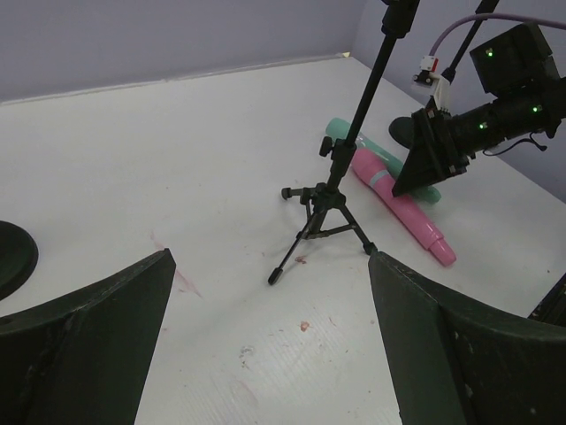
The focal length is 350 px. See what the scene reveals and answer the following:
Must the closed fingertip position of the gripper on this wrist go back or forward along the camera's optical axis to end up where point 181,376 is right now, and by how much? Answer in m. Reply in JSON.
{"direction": "forward", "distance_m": 0.188}

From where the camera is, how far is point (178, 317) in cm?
37.6

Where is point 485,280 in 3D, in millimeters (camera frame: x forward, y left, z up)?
(502, -294, -93)

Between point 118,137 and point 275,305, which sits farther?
point 118,137

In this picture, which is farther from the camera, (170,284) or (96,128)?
(96,128)

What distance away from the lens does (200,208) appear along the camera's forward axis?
0.485 meters

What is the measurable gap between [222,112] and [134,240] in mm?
327

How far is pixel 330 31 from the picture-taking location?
0.899m

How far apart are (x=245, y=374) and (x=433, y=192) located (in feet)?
1.380

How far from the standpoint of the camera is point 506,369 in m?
0.058

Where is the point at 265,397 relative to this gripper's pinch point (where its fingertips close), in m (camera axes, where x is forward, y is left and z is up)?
(0.191, 0.013, -0.159)

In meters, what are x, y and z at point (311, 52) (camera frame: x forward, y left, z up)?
(0.913, -0.070, 0.434)

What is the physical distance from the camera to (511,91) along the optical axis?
42.1 centimetres

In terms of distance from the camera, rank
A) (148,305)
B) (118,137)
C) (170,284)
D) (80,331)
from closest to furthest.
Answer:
1. (80,331)
2. (148,305)
3. (170,284)
4. (118,137)

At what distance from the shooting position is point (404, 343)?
107 millimetres

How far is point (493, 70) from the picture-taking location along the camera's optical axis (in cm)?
41.5

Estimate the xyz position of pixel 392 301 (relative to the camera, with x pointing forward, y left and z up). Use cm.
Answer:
(11.9, -3.7, -2.9)

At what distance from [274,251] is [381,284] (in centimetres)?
33.3

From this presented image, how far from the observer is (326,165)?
0.609 m

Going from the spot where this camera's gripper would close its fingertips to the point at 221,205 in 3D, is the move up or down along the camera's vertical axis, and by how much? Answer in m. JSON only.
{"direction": "up", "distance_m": 0.034}

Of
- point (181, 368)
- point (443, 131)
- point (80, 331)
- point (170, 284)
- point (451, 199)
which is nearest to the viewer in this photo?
point (80, 331)

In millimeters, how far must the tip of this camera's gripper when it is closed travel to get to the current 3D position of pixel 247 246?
313

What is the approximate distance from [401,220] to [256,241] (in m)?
0.240

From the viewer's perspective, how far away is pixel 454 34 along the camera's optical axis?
0.778 m

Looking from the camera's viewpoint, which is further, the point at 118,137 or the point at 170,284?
the point at 118,137

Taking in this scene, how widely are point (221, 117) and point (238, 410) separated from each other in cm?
49.1

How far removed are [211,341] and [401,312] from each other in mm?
299
